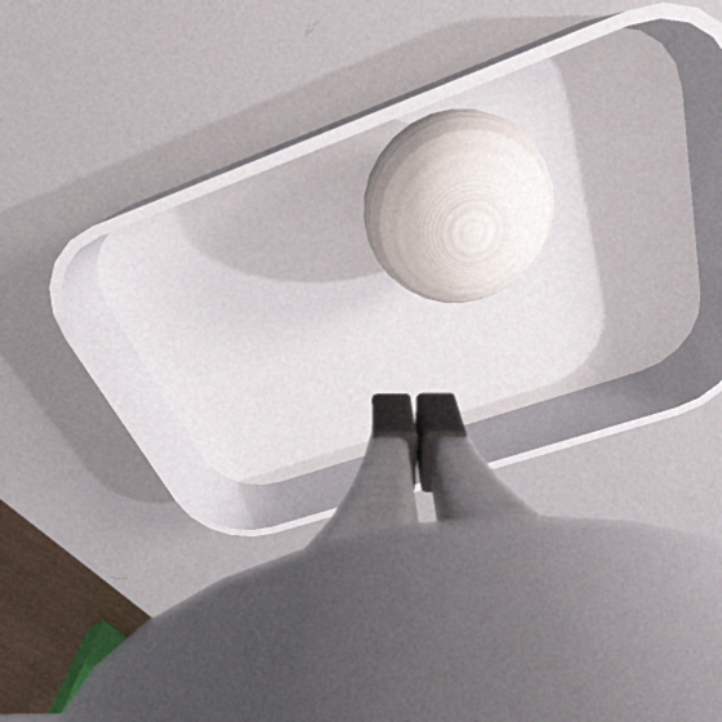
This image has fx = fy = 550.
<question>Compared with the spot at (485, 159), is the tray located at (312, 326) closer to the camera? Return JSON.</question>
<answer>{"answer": false}</answer>
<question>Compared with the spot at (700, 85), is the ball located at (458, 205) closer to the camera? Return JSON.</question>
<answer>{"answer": true}</answer>
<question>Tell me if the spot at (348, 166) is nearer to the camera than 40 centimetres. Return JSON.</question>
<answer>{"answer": true}</answer>
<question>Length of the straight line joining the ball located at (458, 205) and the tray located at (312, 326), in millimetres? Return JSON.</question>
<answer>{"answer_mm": 91}</answer>
